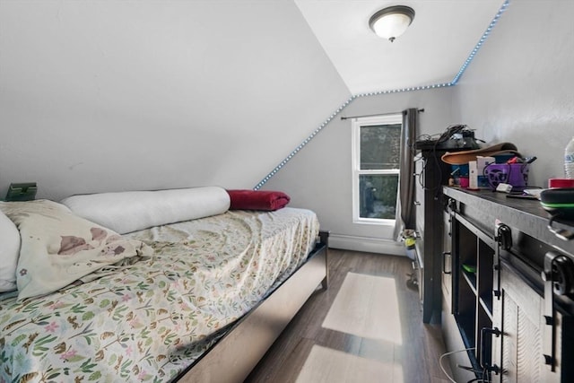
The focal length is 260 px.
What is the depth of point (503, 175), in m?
1.077
